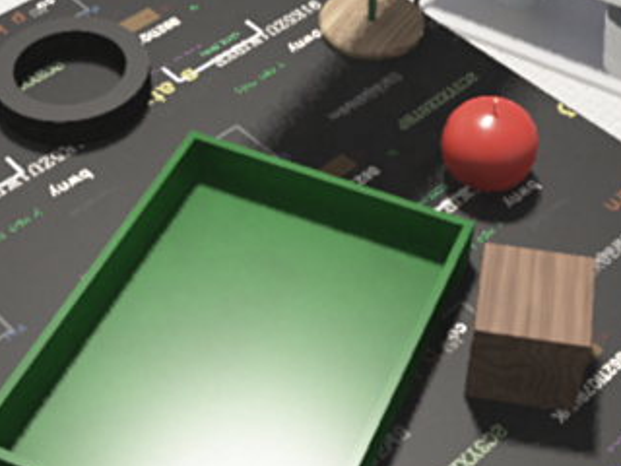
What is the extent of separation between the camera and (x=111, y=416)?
0.726 m

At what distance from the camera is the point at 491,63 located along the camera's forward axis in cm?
92.4

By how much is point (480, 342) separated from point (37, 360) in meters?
0.241

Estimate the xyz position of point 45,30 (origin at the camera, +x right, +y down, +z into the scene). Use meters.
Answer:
(-0.185, -0.142, 0.909)

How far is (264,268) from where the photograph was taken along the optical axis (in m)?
0.795

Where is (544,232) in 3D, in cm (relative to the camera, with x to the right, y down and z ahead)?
(14.9, -0.1, 81.8)

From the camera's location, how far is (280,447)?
2.338 ft

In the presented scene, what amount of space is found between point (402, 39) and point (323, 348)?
0.276m

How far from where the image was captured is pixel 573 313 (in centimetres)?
69.7

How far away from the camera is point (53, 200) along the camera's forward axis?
0.836 meters

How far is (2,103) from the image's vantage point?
0.862 m

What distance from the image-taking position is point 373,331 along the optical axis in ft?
2.506

